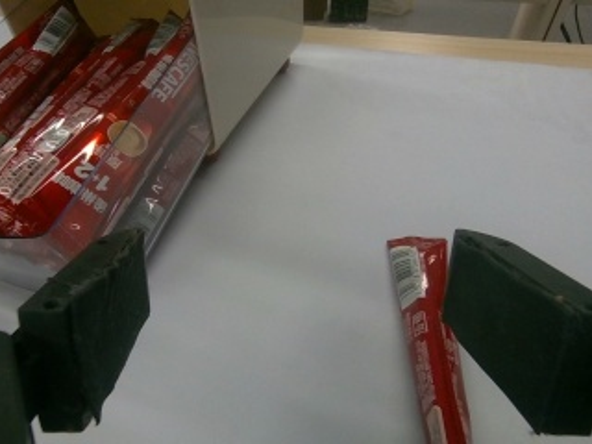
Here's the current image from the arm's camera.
the point at [278, 61] depth value	0.285 m
the point at [250, 363] range from camera	0.159 m
the point at [468, 274] depth value	0.090 m
the point at [419, 86] vs the point at [147, 28] nearer camera	the point at [147, 28]
